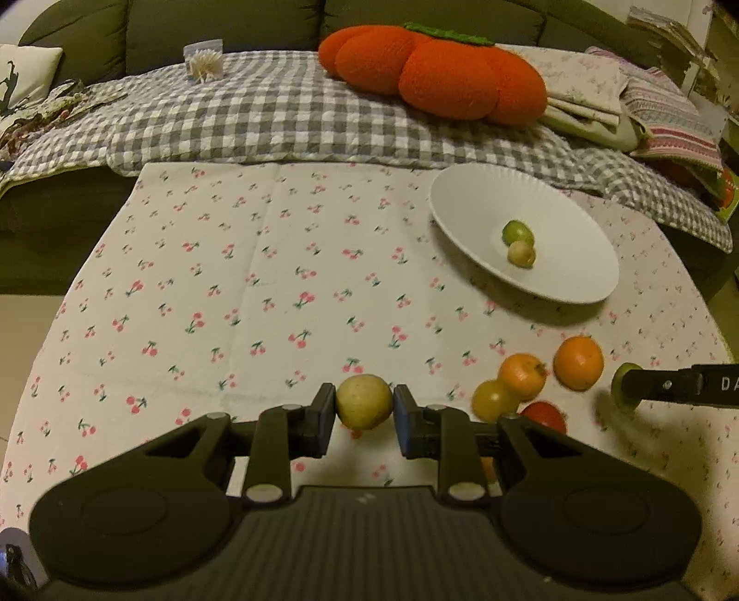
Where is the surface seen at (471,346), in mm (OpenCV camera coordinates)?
(82, 27, 258)

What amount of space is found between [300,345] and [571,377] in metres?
0.209

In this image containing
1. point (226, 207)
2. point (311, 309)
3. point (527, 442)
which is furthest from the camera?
point (226, 207)

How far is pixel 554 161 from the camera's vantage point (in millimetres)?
437

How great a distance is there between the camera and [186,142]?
0.364 meters

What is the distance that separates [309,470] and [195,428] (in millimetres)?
122

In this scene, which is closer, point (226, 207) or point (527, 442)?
point (527, 442)

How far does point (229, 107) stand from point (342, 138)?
6.36 inches

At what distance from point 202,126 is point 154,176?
0.089 meters

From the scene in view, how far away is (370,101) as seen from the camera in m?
0.411

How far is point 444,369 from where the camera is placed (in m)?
0.243

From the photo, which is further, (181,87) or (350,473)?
(181,87)

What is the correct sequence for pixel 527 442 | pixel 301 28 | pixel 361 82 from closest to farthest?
pixel 527 442 → pixel 361 82 → pixel 301 28

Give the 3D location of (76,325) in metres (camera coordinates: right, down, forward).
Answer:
(-0.255, 0.013, 0.225)

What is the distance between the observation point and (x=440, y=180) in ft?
1.095

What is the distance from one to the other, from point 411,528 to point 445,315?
231 millimetres

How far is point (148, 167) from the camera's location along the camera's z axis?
35.0cm

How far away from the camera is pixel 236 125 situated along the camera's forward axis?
37.1 centimetres

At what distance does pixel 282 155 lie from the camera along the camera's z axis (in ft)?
1.261

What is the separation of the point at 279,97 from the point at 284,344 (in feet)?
1.142

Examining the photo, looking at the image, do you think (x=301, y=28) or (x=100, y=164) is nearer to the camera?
(x=100, y=164)

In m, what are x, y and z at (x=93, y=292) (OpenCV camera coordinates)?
(-0.254, -0.018, 0.248)

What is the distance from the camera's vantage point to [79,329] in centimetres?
22.3
